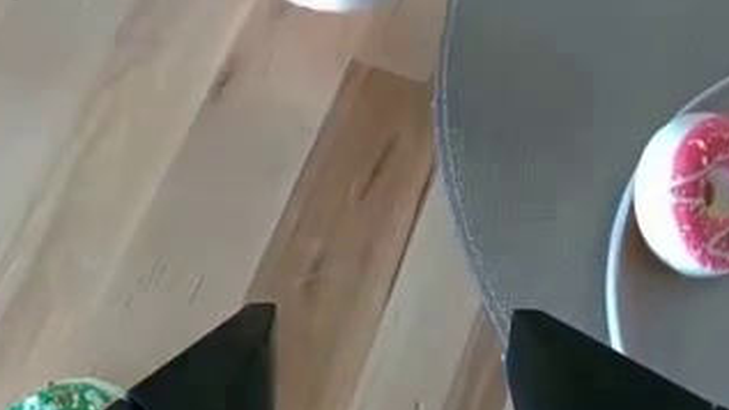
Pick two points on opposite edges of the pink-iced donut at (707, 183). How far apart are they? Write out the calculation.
True size: about 5.0 cm
Edge pixels: (707, 114), (707, 275)
Size in pixels = 275 - 114 = 161 px
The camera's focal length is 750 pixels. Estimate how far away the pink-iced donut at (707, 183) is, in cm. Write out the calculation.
Depth = focal length * true size / size in pixels = 750 * 5.0 / 161 = 23.3 cm
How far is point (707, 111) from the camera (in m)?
0.258
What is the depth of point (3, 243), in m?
0.263
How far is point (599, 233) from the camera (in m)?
0.255
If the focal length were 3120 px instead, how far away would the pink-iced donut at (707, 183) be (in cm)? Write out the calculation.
Depth = focal length * true size / size in pixels = 3120 * 5.0 / 161 = 96.9 cm
